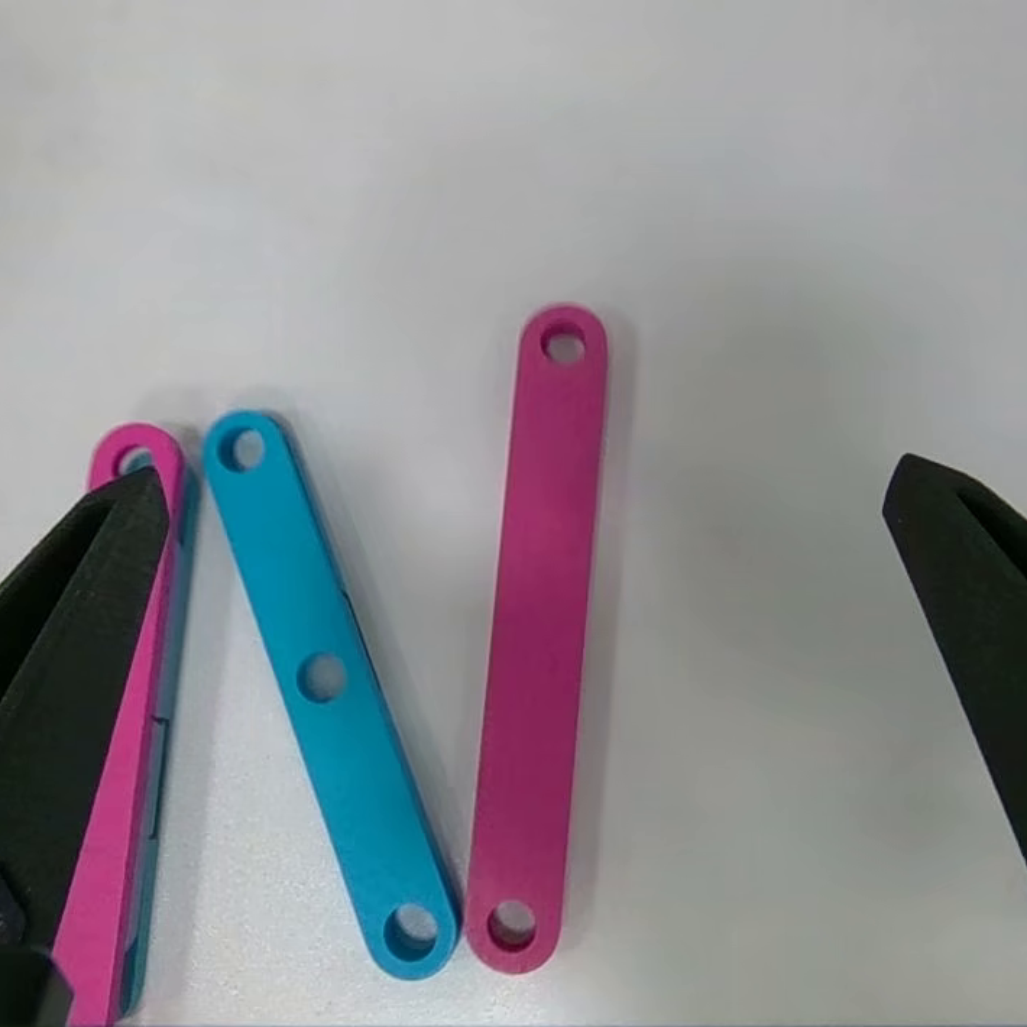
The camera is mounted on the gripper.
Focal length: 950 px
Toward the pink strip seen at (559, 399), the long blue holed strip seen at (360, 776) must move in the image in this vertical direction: up.
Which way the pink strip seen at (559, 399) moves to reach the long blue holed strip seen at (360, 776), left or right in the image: left.
